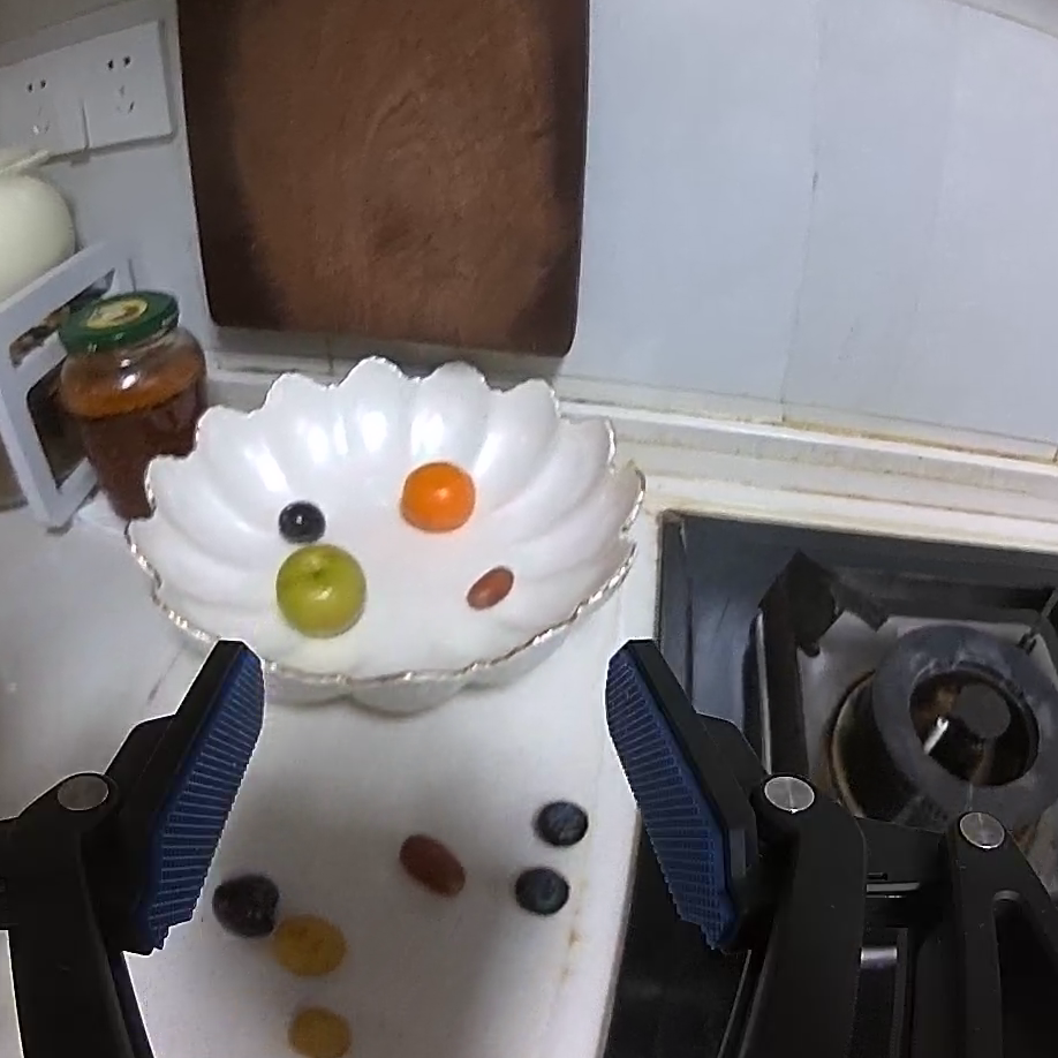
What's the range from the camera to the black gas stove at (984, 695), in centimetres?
24.2 cm.
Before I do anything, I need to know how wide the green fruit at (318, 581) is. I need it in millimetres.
46 mm.
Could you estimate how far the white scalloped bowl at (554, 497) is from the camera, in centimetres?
43.8 cm.
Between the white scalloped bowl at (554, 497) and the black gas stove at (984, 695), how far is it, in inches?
11.0 in.
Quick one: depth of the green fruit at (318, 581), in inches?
13.7 in.
